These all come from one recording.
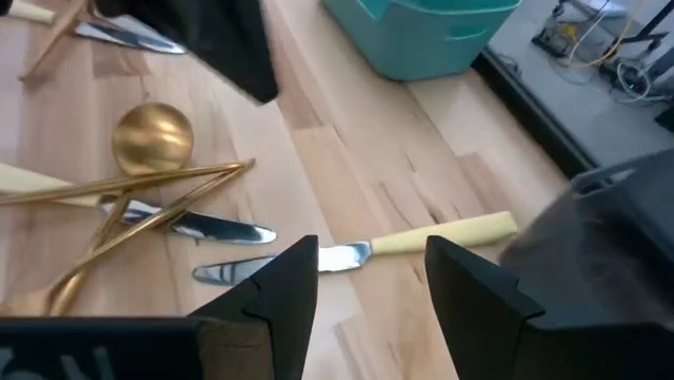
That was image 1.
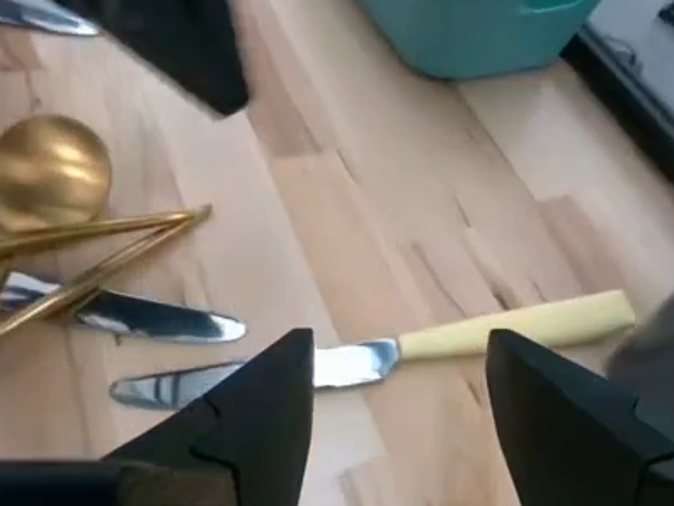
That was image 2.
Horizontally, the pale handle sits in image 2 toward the right.
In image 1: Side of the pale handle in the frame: right.
